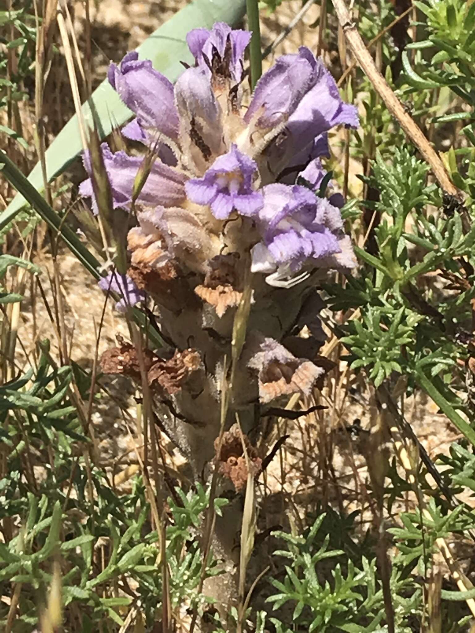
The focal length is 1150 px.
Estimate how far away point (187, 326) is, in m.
0.24
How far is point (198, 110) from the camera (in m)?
0.22
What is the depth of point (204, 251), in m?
0.23
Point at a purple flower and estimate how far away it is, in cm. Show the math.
Pixel: (297, 106)
Edges: (270, 170), (320, 60)
Apparent size = sqrt((320 - 270)**2 + (170 - 60)**2) = 121 px
Physical size ~ 2.4 cm
Distance from the camera = focal length * physical size / apparent size = 1150 * 2.4 / 121 = 22.8 cm
